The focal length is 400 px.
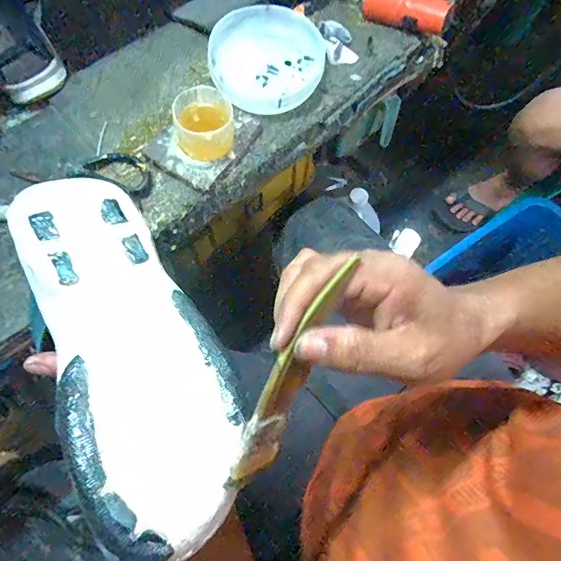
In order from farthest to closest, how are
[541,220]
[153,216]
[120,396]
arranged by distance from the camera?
[541,220]
[153,216]
[120,396]

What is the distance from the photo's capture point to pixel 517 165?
825mm

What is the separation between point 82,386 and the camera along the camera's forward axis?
24.1 centimetres

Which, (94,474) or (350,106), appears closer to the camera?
(94,474)

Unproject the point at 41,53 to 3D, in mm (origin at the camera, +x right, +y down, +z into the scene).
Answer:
(-316, -300, 533)

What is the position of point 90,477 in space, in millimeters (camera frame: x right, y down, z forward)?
(-101, 104, 214)

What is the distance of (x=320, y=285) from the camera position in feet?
0.673

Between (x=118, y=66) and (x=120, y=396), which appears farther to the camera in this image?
(x=118, y=66)

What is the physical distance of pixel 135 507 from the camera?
0.706 feet

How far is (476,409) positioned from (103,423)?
277 mm

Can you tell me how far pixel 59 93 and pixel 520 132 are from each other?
767 mm

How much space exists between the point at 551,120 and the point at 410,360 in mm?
729

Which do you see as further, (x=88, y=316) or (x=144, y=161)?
(x=144, y=161)

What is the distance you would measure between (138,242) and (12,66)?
40.7cm

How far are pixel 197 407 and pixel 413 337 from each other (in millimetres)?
138

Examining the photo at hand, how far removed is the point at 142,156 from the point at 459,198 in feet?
2.973

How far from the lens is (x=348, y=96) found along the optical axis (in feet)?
1.846

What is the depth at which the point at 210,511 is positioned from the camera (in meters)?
0.226

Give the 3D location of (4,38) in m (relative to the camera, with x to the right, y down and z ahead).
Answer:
(-0.349, -0.305, 0.511)

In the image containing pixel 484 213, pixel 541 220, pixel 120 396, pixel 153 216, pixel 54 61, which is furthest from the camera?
pixel 484 213

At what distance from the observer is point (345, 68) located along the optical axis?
0.559 metres

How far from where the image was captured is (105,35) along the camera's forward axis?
56.5 centimetres

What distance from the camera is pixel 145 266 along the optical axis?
0.301 metres
